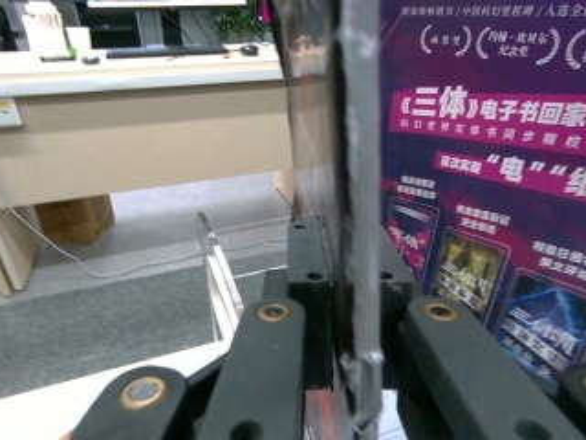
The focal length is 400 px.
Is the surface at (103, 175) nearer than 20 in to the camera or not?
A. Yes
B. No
B.

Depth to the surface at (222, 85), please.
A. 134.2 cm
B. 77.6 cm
A.

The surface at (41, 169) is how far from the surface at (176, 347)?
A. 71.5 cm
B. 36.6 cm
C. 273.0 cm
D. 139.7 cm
A.

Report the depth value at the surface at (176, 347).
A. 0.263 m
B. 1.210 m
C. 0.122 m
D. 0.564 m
B.

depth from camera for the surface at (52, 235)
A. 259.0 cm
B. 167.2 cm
B.

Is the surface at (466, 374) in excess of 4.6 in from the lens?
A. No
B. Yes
A.

